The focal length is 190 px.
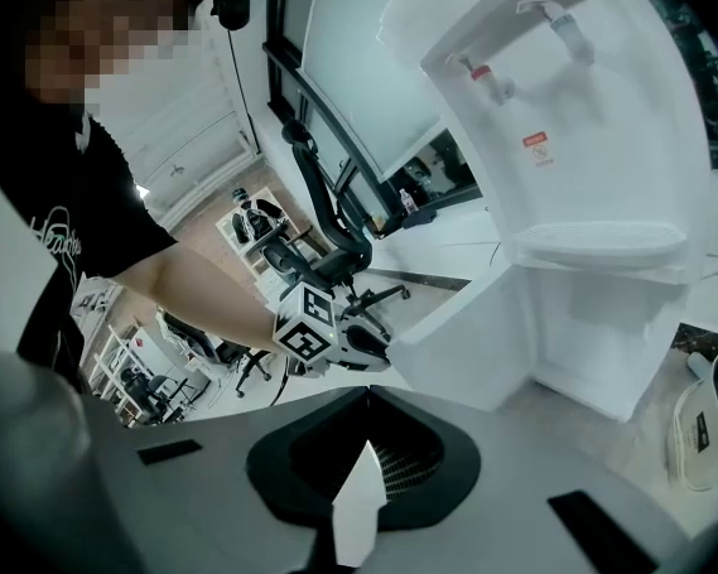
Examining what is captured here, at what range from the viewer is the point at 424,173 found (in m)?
1.111

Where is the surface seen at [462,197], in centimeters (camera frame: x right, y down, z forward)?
(54.7, -48.4, 88.7)

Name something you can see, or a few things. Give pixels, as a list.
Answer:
- door [471, 331]
- dispenser [573, 186]

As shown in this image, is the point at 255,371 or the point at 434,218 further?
the point at 255,371

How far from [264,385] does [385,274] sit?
1511mm

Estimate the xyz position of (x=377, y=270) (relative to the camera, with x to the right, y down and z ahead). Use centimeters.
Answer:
(18.5, -16.2, 186.0)

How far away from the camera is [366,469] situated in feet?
1.582

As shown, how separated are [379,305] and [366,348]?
41.15 inches

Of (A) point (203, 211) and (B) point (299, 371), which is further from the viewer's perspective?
(A) point (203, 211)

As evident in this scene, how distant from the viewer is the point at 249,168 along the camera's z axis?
8.882 feet

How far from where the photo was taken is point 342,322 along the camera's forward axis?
313 mm

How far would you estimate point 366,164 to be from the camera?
4.573 ft

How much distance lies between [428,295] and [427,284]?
115mm

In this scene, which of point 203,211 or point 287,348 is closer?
point 287,348

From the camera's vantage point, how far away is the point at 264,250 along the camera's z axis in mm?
844

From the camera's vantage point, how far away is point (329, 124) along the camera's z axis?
126.8 centimetres

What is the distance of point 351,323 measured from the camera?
1.073 feet

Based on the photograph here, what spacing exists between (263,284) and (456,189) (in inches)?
110.61
